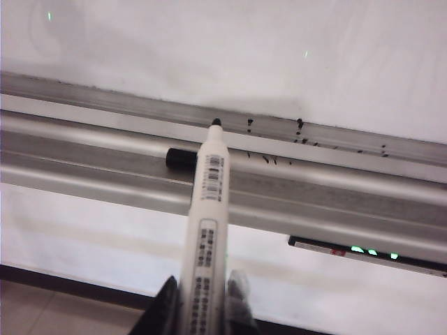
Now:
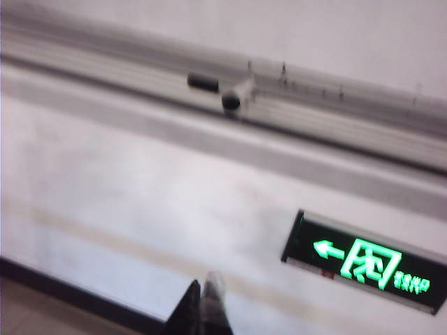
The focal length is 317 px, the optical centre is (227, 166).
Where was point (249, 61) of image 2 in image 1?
[248, 119]
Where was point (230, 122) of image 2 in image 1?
hidden
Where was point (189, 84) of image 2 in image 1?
[169, 166]
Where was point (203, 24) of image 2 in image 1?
[173, 73]
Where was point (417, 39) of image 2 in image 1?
out of view
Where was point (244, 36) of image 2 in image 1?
[237, 87]
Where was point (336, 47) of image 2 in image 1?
[376, 94]
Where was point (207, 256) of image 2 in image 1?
hidden
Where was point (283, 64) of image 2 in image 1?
[297, 119]
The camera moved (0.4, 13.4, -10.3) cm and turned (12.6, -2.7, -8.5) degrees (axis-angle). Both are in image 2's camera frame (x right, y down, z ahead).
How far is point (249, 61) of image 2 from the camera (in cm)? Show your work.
Match in image 1: (248, 119)
Lens distortion: small
Corrected for the turn = (248, 119) rotated by (-12.6, 2.7, 8.5) degrees = (264, 194)
Parallax in y = 194 - 61 = 133 px
Pixels from centre = 194 - 166 = 28 px
Depth = (focal length · move down - pixels from centre · move ahead) / parallax = (317 · 13.4 - 28 · (-10.3)) / 133 = (4247.8 - (-288.4)) / 133 = 4536.2 / 133 = 34.1 cm
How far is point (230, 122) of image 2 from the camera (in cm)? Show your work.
Match in image 1: hidden, so can't triangulate
Depth by eye ≈ 40.3 cm
